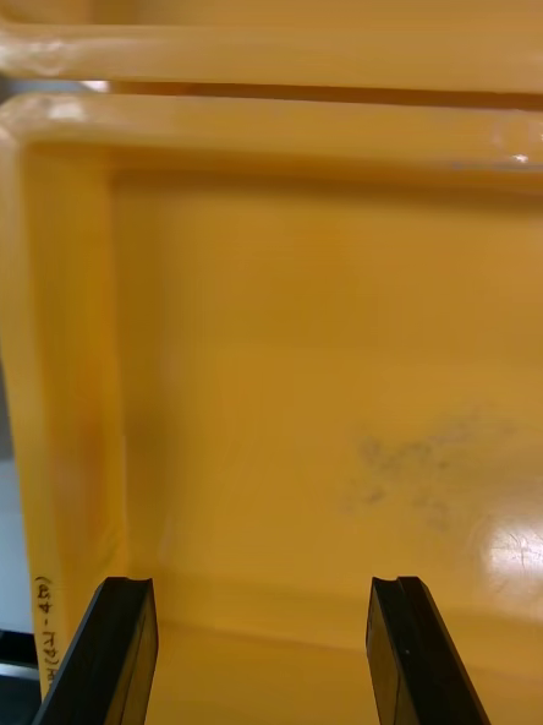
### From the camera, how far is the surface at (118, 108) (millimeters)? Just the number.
148

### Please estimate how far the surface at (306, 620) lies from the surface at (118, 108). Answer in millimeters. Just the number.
280

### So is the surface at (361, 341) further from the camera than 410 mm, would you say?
no

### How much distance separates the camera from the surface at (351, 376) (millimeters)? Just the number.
237

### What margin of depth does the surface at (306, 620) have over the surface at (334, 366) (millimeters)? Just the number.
52

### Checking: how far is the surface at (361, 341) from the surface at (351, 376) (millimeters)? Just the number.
18

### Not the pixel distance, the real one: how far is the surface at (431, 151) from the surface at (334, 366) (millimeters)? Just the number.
115

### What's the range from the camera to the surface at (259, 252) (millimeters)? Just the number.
222

